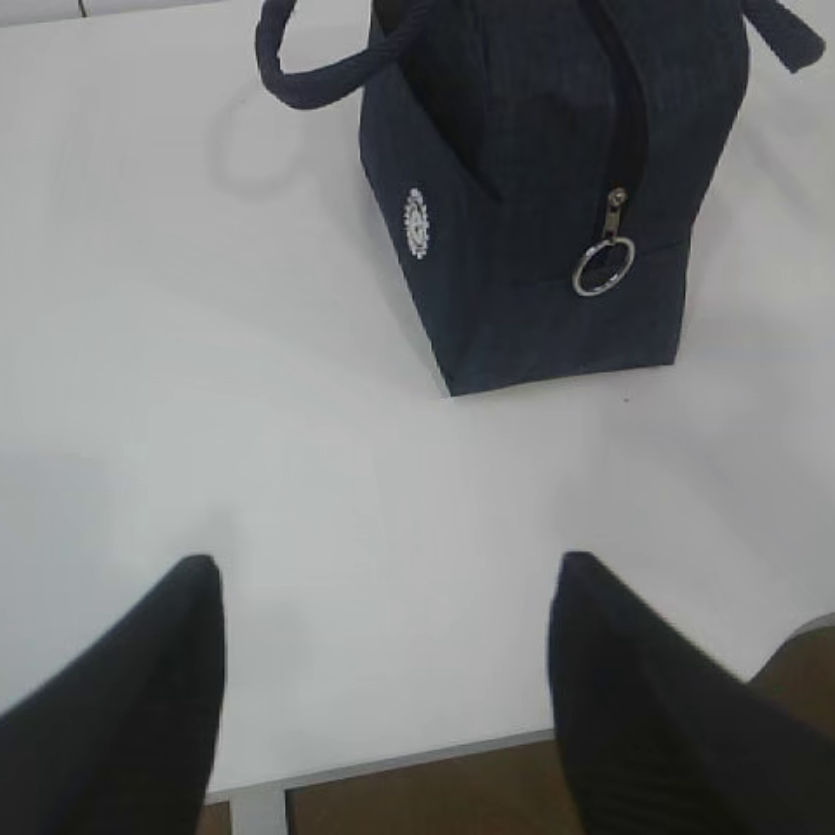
The axial distance from the jaws to the bag @ (545,190) is twenty-six centimetres.
Relative to where the jaws point in the wrist view, the bag @ (545,190) is two centimetres up.
The side of the gripper that the bag @ (545,190) is on is the right.
